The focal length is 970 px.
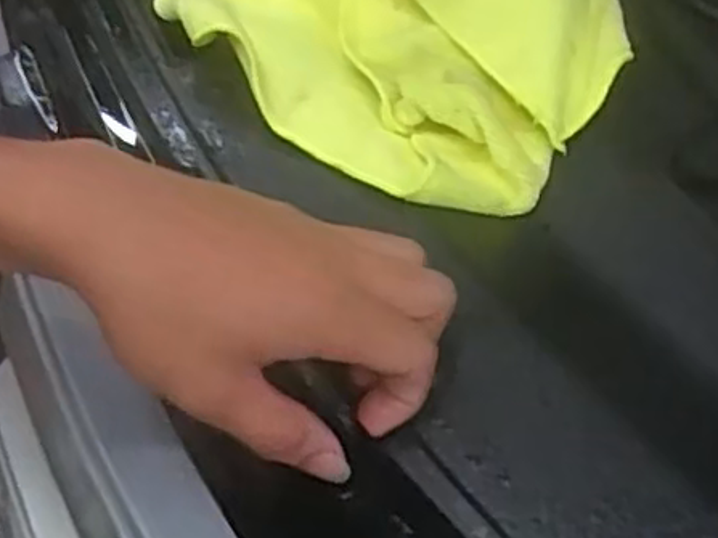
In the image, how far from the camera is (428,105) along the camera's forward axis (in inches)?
18.65

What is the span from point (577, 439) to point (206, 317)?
0.148 meters

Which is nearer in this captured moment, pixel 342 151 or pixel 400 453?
pixel 400 453

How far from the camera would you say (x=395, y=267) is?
374 millimetres

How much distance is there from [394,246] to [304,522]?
0.167 meters

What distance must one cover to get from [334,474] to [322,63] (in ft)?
0.750

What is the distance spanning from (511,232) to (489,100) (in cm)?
6.8

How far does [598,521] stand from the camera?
1.166ft

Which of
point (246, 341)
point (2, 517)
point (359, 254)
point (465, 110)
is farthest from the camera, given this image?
point (2, 517)

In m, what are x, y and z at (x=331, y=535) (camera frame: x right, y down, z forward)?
(-0.012, 0.124, 0.484)

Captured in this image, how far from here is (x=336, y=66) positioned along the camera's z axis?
0.505 meters

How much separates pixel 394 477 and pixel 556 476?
0.196 ft

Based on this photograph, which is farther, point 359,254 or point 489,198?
point 489,198

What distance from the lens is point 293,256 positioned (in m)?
0.349

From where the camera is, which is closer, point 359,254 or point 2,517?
point 359,254

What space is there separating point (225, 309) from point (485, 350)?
0.121 metres

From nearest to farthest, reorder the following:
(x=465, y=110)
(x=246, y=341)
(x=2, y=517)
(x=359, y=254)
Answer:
(x=246, y=341), (x=359, y=254), (x=465, y=110), (x=2, y=517)

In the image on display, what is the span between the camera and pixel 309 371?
39.2cm

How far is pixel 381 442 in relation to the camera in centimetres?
38.1

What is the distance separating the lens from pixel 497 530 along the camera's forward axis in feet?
1.184

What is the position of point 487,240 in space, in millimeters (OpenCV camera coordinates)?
(62, -15, 466)

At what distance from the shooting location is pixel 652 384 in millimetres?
397

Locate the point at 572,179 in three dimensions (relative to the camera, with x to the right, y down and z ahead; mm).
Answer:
(106, -46, 478)
